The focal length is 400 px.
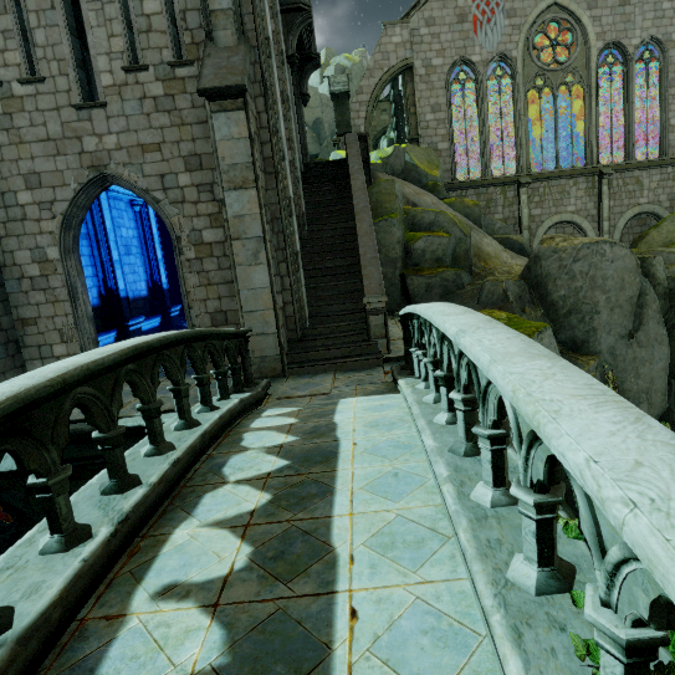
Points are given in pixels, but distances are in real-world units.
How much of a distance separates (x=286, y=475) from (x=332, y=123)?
45144mm

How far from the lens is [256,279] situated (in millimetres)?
8669

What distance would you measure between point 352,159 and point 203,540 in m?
13.5

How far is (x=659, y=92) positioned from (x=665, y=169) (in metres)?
4.57

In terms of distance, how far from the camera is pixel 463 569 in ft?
8.60

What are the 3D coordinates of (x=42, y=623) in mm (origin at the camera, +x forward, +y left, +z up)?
(2419, 1632, -1585)

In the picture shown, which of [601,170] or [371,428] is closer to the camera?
[371,428]

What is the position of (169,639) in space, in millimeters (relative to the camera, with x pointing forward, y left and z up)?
(2492, 968, -1753)

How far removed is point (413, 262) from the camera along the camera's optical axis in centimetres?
1441

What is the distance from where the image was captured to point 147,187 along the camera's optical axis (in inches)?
370

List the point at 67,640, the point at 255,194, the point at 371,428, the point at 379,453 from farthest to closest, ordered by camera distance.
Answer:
the point at 255,194 > the point at 371,428 > the point at 379,453 > the point at 67,640

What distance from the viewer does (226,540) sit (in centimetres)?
324

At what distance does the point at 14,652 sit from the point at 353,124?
2521 centimetres

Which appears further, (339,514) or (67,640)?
(339,514)

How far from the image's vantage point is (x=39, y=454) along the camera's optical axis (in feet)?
9.25

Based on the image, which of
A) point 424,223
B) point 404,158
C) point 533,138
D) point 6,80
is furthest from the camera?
point 533,138

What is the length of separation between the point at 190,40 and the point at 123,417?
8.17 metres

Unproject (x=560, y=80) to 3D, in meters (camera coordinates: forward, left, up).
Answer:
(22.02, -13.24, 15.29)

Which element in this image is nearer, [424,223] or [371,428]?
[371,428]

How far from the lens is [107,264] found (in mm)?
13611

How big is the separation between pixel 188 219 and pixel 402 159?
13136 mm

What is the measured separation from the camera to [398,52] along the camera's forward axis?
71.9 feet

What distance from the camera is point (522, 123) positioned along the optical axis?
22.4 metres
